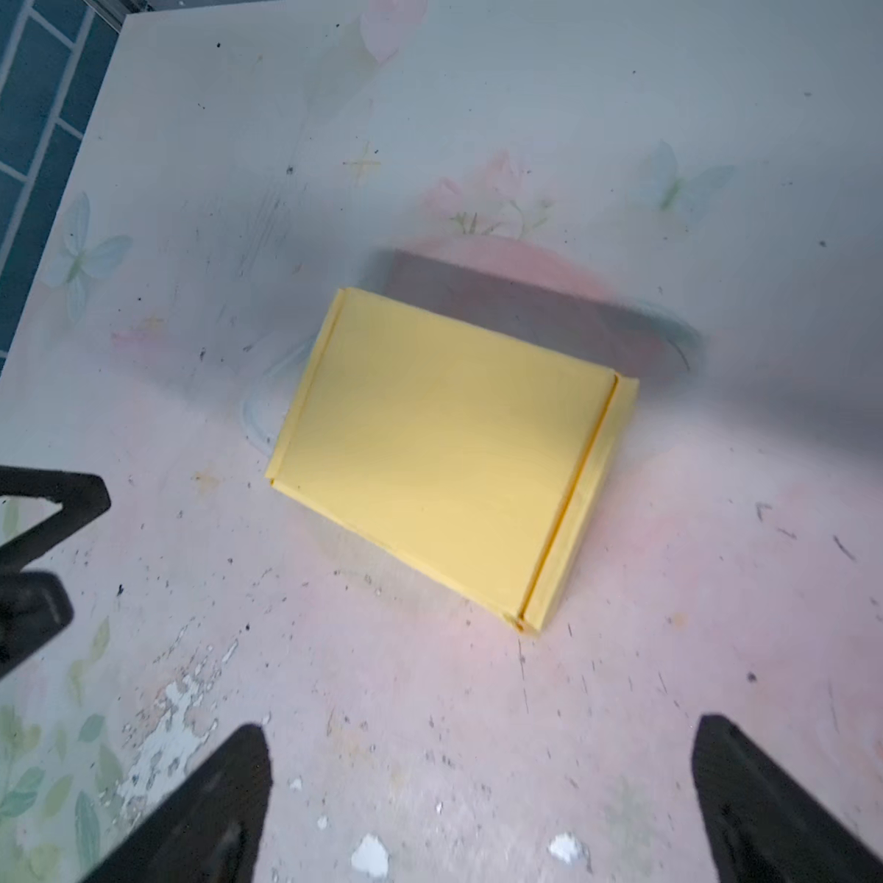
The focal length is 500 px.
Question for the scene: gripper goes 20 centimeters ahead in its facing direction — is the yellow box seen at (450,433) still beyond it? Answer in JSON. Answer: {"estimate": false}
